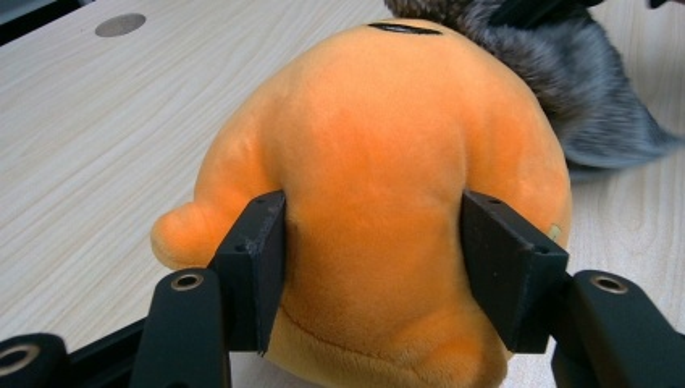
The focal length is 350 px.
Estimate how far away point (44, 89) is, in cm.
28.7
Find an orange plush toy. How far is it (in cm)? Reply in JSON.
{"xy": [396, 122], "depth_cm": 8.5}
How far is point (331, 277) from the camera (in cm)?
8.6
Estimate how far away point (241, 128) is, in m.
0.099
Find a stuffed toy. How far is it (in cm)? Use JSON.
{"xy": [559, 52], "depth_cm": 14.5}
